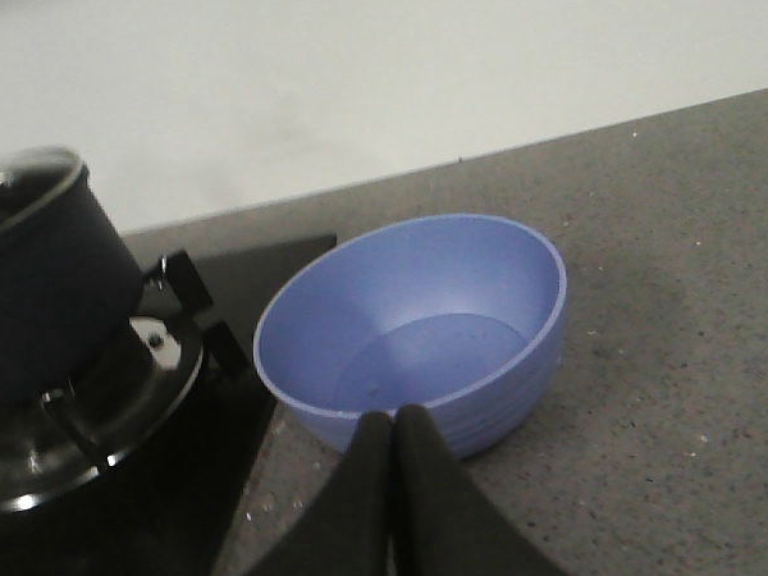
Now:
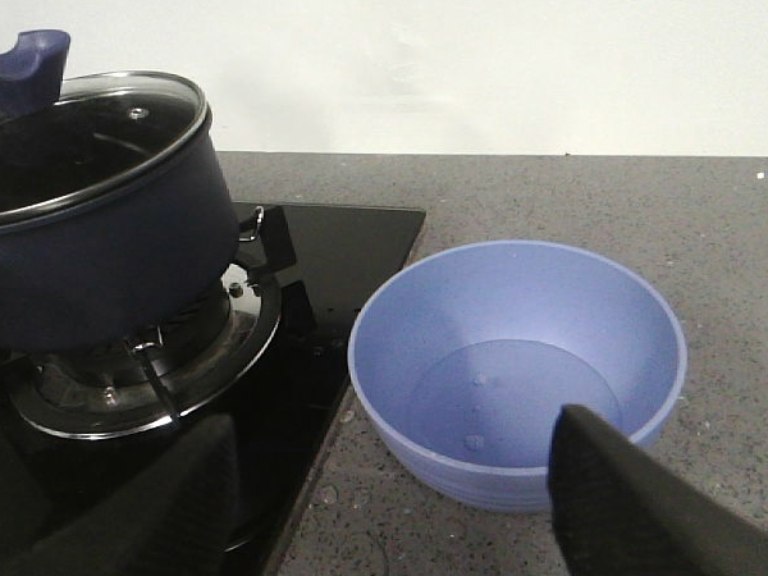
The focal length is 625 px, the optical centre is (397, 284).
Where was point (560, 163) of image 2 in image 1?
[455, 167]
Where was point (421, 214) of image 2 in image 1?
[332, 237]
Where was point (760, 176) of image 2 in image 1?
[635, 134]
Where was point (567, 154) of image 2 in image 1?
[460, 158]
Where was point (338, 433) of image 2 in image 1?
[272, 444]
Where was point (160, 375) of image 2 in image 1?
[83, 431]
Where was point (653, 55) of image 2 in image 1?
[511, 50]
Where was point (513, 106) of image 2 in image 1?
[401, 125]
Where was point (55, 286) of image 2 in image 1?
out of view
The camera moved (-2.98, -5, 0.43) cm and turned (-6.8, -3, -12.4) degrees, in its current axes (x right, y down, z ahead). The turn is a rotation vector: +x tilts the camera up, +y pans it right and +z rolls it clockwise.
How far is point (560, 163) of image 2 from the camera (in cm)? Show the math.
In image 1: (455, 167)
Lens distortion: small
Corrected for the turn = (455, 167) rotated by (6.8, 3, 12.4) degrees = (523, 107)
Shift in y = 107 - 163 = -56 px
Pixels from centre = 107 - 284 = -177 px
Depth = (focal length * move down - pixels from centre * move ahead) / shift = (625 * (-5) - (-177) * 0.43) / (-56) = (-3125 - (-76.11)) / (-56) = -3048.89 / (-56) = 54.4 cm
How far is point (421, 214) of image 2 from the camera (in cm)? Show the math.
In image 1: (332, 237)
Lens distortion: small
Corrected for the turn = (332, 237) rotated by (6.8, 3, 12.4) degrees = (384, 153)
Shift in y = 153 - 214 = -61 px
Pixels from centre = 153 - 284 = -131 px
Depth = (focal length * move down - pixels from centre * move ahead) / shift = (625 * (-5) - (-131) * 0.43) / (-61) = (-3125 - (-56.33)) / (-61) = -3068.67 / (-61) = 50.3 cm
